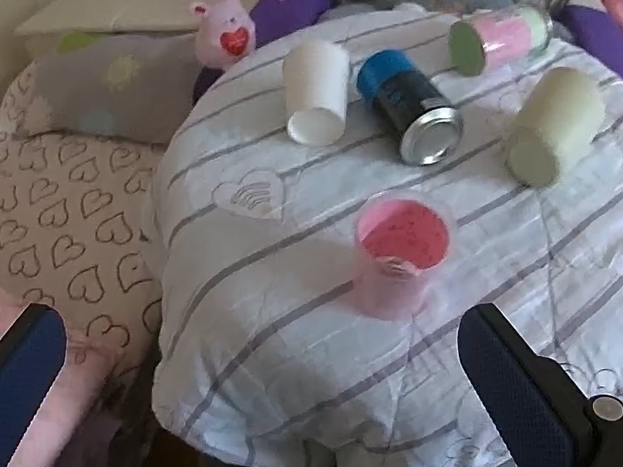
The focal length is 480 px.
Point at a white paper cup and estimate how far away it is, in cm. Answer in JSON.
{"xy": [314, 68], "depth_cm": 43.8}
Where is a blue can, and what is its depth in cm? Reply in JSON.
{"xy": [399, 93], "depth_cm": 40.4}
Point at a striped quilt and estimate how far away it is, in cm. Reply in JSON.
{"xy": [271, 375], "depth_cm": 31.7}
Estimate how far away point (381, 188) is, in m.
0.394
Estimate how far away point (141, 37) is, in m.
1.310
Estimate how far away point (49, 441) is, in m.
0.519
